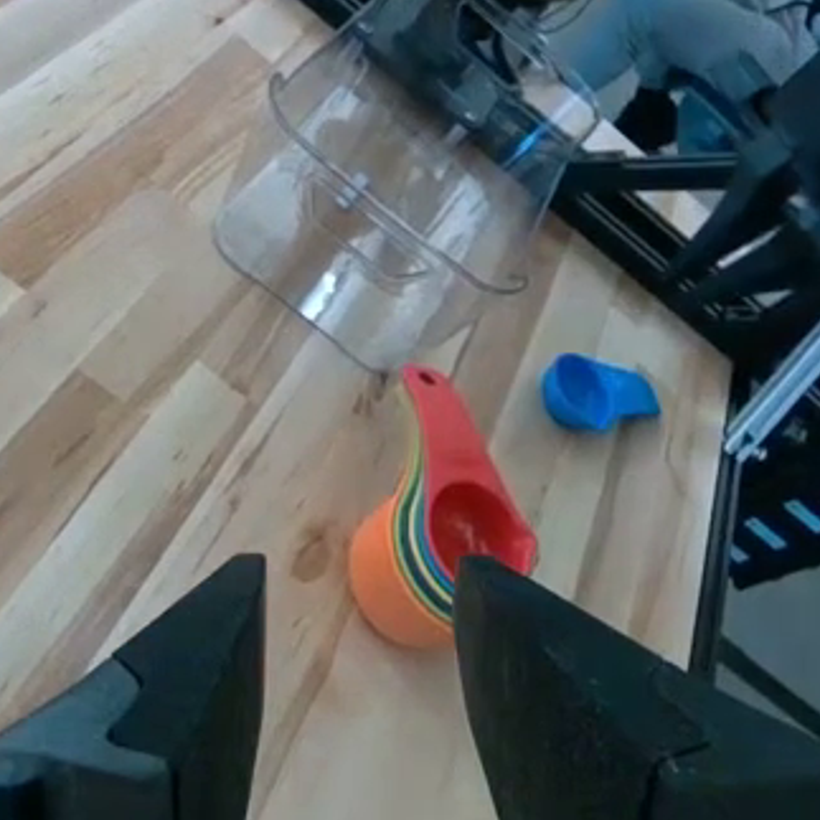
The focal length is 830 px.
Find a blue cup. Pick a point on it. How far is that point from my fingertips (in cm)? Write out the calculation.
Where the fingertips would meet: at (373, 595), depth ≈ 11.0 cm
Blue cup: at (595, 392), depth ≈ 56.9 cm
Forward = object depth − fingertip depth = 56.9 − 11.0 = 45.9 cm
Right of the fingertips ≈ 19.6 cm
Down from the fingertips ≈ -6.0 cm
Distance = √(forward² + right² + down²) = √(45.9² + 19.6² + (-6.0)²) = 50.3 cm
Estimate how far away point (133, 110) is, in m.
0.51
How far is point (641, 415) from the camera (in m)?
0.60
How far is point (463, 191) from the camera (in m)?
0.63
